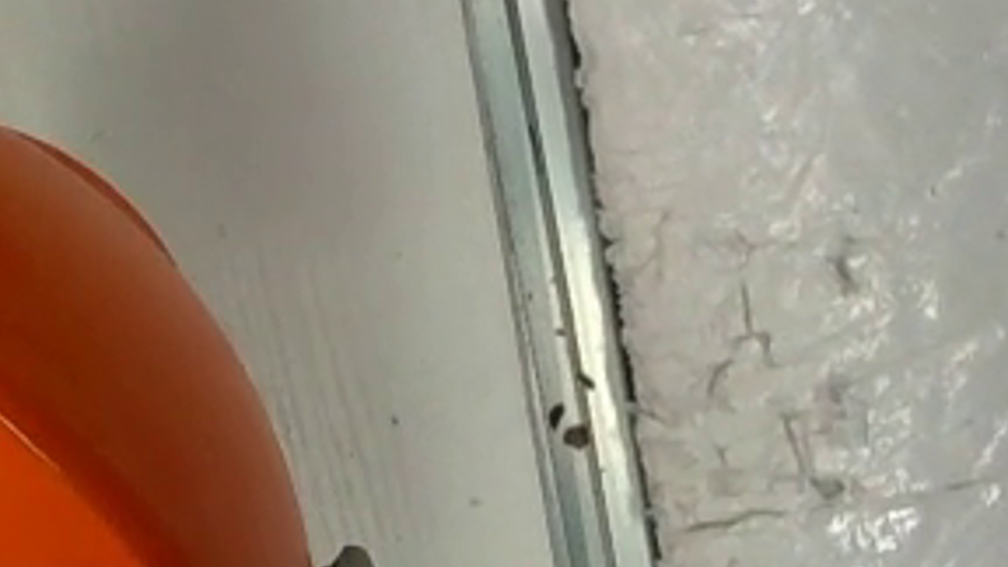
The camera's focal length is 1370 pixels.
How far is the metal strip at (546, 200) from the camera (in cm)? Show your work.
Actual size ≈ 1.8 cm
Edges: (499, 209), (588, 194)
Size in pixels = √((588 - 499)² + (209 - 194)²) = 90 px
Distance = focal length × actual size / size in pixels = 1370 × 1.8 / 90 = 27.4 cm
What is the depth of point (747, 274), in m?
0.268
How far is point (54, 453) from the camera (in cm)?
9.7
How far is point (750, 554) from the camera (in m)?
0.288
